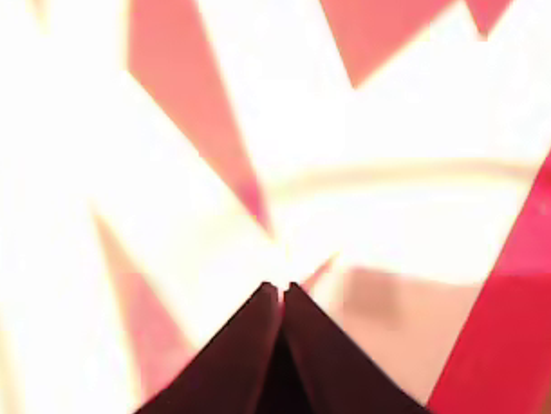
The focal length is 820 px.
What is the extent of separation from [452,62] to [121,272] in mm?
81

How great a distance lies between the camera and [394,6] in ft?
0.550

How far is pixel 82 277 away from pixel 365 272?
0.061 metres

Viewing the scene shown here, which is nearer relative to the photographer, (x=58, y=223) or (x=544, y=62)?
(x=544, y=62)

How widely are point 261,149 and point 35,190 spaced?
0.174 ft

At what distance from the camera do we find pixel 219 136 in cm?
17.3

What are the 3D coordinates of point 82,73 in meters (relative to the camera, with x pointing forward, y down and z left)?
(0.184, -0.030, 0.044)

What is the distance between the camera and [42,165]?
0.603ft

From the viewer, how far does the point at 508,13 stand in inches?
6.37

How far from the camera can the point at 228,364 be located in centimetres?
10.3

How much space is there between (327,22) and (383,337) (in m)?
0.065

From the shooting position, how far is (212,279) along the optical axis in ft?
0.558

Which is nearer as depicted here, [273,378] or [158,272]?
[273,378]

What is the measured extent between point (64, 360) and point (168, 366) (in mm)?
24

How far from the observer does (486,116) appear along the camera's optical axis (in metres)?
0.161

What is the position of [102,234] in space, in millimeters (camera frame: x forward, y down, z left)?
(178, 6, 37)

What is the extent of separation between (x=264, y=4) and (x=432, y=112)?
0.143 feet

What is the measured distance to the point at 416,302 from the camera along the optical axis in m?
0.160

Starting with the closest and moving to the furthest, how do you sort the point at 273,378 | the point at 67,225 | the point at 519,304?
the point at 273,378 < the point at 519,304 < the point at 67,225

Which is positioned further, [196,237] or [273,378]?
[196,237]

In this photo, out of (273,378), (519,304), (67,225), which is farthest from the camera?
(67,225)

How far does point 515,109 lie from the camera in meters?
0.159

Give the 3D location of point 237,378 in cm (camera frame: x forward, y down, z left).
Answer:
(10.0, 2.0, 0.5)
